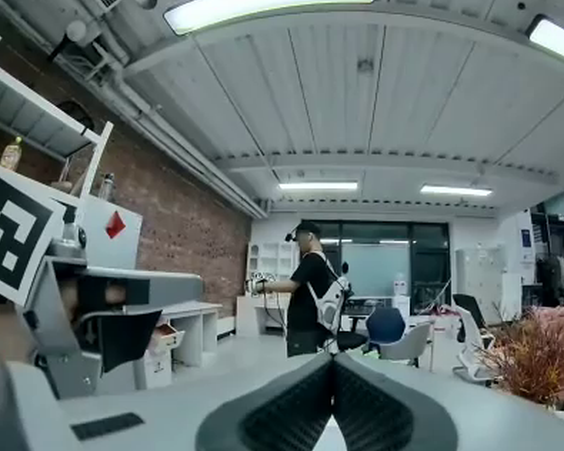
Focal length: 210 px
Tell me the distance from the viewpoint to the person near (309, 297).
142 cm
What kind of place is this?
It is an indoor office or workshop space with desks, chairs and shelves.
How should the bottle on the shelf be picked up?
Grip it gently around its body and keep it upright while lifting it clear of the shelf.
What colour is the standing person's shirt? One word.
Black
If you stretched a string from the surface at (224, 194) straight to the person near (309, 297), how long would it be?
285 cm
